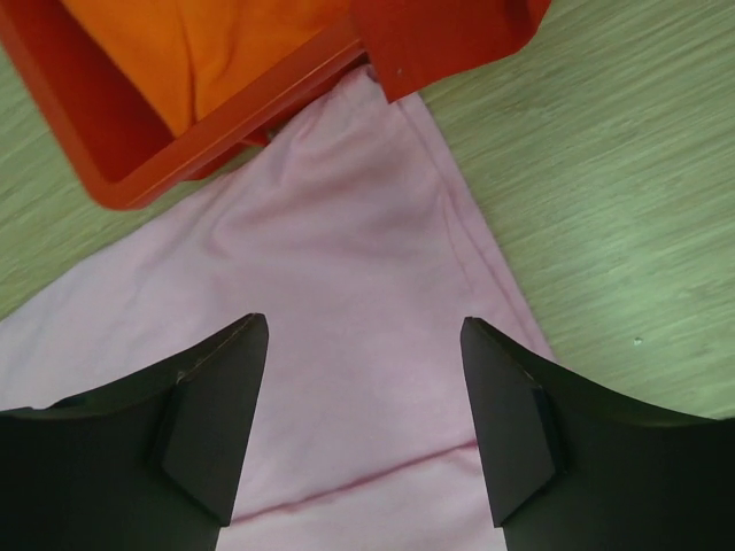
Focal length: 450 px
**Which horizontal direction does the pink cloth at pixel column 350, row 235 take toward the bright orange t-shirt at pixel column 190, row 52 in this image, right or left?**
left

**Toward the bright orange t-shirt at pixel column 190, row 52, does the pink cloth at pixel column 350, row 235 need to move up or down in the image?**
up

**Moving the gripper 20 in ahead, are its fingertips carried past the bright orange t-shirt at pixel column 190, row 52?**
yep

